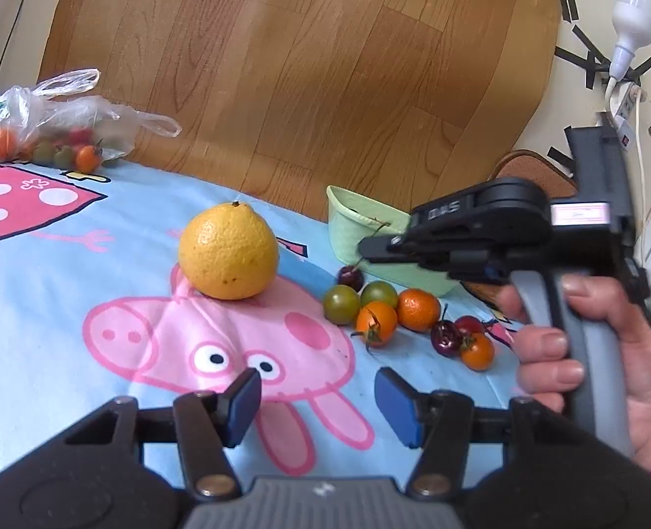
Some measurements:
lens-to-point (295, 173) distance (cm): 50.6
spatial distance point (502, 128) to point (324, 330) (cm): 42.7
point (502, 128) vs point (227, 271) farther: point (502, 128)
point (179, 355) or point (492, 81) in front: point (179, 355)
dist point (179, 355) to point (227, 271) (cm): 5.9
